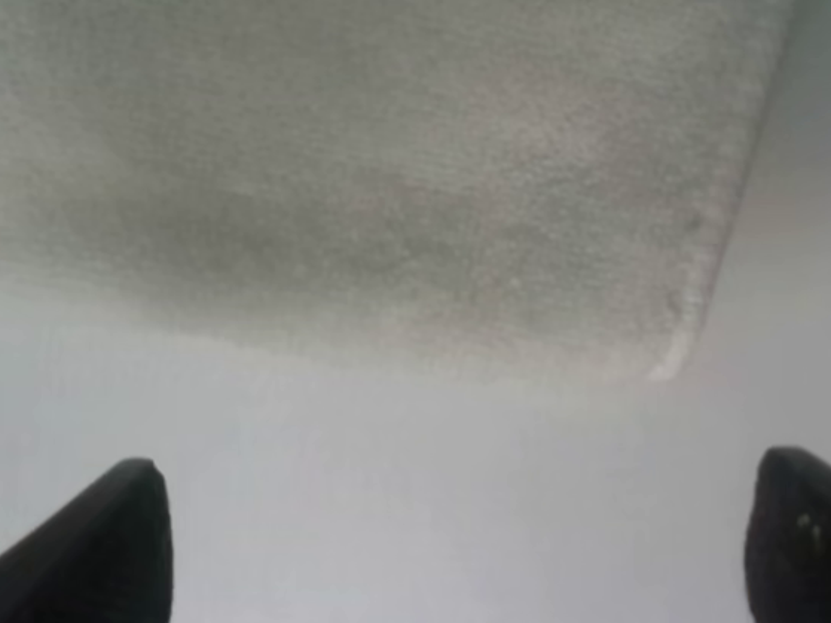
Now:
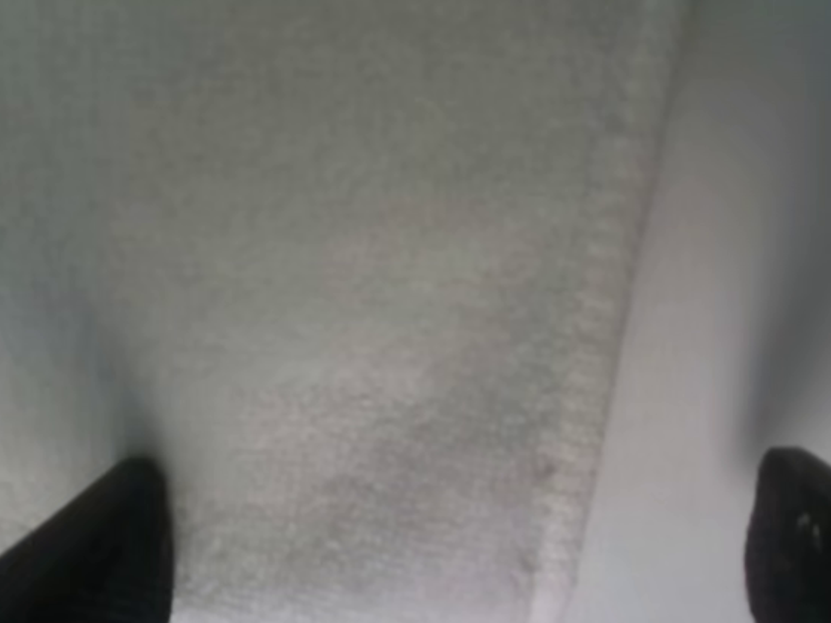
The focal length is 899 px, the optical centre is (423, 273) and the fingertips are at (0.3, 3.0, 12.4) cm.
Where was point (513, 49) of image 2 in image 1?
out of view
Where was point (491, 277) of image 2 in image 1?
[665, 60]
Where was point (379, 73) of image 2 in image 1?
out of view
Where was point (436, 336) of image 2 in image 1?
[613, 108]
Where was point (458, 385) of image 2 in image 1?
[627, 151]
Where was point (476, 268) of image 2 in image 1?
[654, 52]
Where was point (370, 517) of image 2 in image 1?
[545, 260]
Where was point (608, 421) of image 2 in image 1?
[746, 186]
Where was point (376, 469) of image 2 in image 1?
[551, 220]
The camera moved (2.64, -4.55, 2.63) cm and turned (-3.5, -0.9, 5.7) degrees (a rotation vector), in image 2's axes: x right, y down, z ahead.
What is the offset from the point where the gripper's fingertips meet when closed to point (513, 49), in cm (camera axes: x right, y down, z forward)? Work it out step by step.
Match in image 1: out of view, so can't triangulate
Depth ≈ 10.4 cm
Right of the camera = (x - centre x) * depth / focal length = (513 - 423) * 10.4 / 899 = 1.0 cm
Down from the camera = (y - centre y) * depth / focal length = (49 - 273) * 10.4 / 899 = -2.6 cm
From the fingertips = (right, down, depth) - fingertips = (1.0, -2.6, 10.4) - (0.3, 3.0, 12.4) = (0.7, -5.6, -2.0) cm
Between the fingers? no
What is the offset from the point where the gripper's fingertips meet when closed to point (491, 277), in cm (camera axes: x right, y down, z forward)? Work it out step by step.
Match in image 1: (665, 60)
Lens distortion: small
With the camera's turn undone = (665, 60) rotated by (3.5, 0.9, -5.7) degrees = (659, -24)
Shift in y = -24 - 277 = -301 px
Pixels from centre = -24 - 273 = -297 px
Depth = (focal length * move down - pixels from centre * move ahead) / shift = (899 * (-4.55) - (-297) * 2.63) / (-301) = (-4090.45 - (-781.11)) / (-301) = -3309.34 / (-301) = 11.0 cm
Right of the camera = (x - centre x) * depth / focal length = (491 - 423) * 11.0 / 899 = 0.8 cm
Down from the camera = (y - centre y) * depth / focal length = (277 - 273) * 11.0 / 899 = 0.0 cm
From the fingertips = (right, down, depth) - fingertips = (0.8, 0.0, 11.0) - (0.3, 3.0, 12.4) = (0.5, -3.0, -1.4) cm
Between the fingers? no
